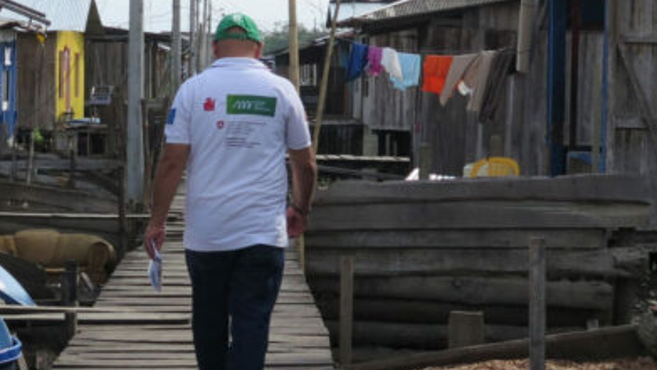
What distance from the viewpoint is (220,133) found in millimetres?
6413

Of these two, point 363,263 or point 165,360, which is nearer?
point 165,360

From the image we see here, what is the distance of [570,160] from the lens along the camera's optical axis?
18.5 metres

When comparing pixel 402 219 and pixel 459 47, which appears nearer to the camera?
pixel 402 219

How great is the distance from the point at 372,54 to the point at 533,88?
3.54m

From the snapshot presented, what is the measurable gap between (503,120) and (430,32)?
618 centimetres

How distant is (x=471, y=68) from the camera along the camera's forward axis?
20659 mm

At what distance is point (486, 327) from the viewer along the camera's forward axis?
13.2 m

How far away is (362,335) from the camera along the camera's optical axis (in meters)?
13.4

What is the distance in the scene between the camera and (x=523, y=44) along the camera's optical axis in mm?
19207

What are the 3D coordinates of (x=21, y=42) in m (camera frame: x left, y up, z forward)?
(7.86, 3.63, 37.19)

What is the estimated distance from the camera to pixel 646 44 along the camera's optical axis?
15.9 meters

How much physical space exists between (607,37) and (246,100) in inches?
393

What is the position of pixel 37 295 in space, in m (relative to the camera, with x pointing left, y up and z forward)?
(2.46, -0.93, 12.34)

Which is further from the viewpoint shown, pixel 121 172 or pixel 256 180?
pixel 121 172

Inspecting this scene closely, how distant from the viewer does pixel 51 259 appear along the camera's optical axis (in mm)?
15098

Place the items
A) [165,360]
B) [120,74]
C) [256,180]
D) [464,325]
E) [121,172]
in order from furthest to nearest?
[120,74]
[121,172]
[464,325]
[165,360]
[256,180]

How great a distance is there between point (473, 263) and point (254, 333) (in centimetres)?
684

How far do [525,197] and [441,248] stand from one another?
0.86 meters

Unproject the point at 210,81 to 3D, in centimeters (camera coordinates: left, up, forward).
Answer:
(52, 45, 646)

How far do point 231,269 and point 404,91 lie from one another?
24.6 meters

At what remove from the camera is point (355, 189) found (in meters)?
13.1

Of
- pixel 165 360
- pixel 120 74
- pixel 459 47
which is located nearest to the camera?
pixel 165 360
